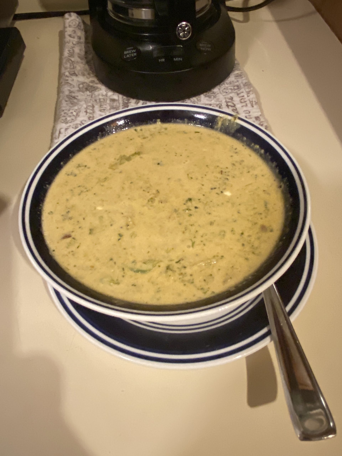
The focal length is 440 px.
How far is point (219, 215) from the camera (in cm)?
38.8
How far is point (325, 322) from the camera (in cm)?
36.6
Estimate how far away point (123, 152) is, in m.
0.451
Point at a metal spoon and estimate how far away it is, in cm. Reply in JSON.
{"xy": [297, 375], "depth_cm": 29.0}
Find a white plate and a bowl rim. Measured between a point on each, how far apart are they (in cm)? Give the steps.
White plate: at (194, 337), depth ≈ 33.9 cm
Bowl rim: at (176, 313), depth ≈ 31.0 cm
Gap in the image plane ≈ 2.9 cm
Depth gap = 33.9 − 31.0 = 2.9 cm
Straight-line distance = √(gap in the image plane² + depth gap²) = √(2.9² + 2.9²) = 4.1 cm
